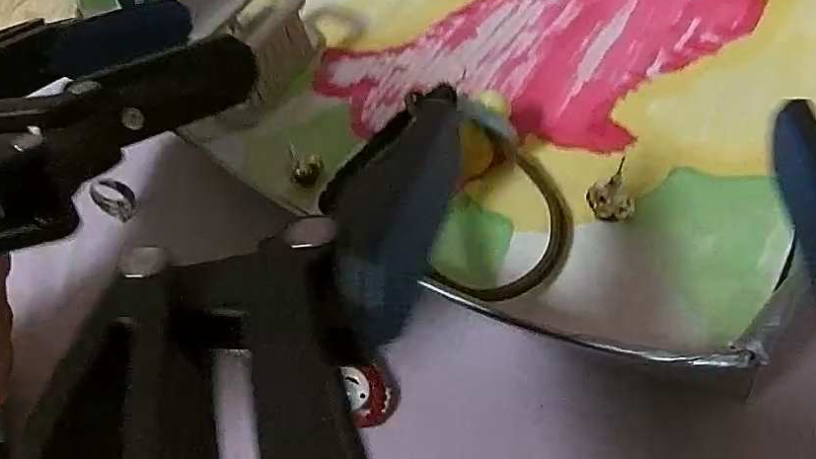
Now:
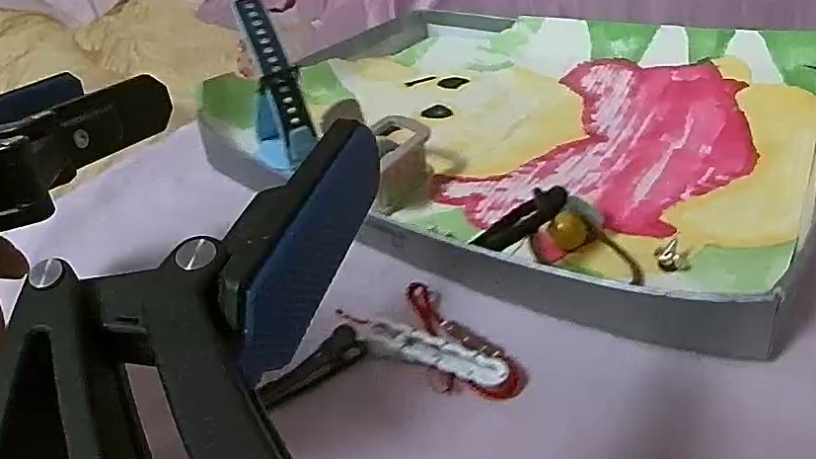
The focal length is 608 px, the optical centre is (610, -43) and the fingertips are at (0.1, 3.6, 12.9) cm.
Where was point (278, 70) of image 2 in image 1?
out of view
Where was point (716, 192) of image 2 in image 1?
[701, 66]
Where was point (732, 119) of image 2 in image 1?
out of view
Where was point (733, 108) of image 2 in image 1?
out of view
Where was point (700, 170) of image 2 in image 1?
[679, 24]
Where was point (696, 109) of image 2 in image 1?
out of view
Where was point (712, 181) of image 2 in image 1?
[696, 44]
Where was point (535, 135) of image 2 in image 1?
out of view
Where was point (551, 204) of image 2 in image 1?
[430, 117]
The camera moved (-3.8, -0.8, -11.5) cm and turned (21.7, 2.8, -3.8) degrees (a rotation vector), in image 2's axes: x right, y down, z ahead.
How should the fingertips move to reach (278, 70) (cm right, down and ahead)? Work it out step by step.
Match in image 1: out of view, so can't triangulate
Estimated depth ~ 28.5 cm
Right of the camera ~ -17.6 cm
Down from the camera ~ 6.0 cm
Offset = (right, down, depth) - fingertips = (-17.6, 6.0, 28.5) - (0.1, 3.6, 12.9) = (-17.7, 2.4, 15.6) cm
If I closed now, would that point be between the fingertips? no
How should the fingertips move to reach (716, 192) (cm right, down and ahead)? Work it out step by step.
Match in image 1: (701, 66)
Lens distortion: too large to triangulate
Estimated depth ~ 29.4 cm
Right of the camera ~ 5.5 cm
Down from the camera ~ 12.2 cm
Offset = (right, down, depth) - fingertips = (5.5, 12.2, 29.4) - (0.1, 3.6, 12.9) = (5.4, 8.6, 16.5) cm
If I closed now, would that point be between the fingertips? no
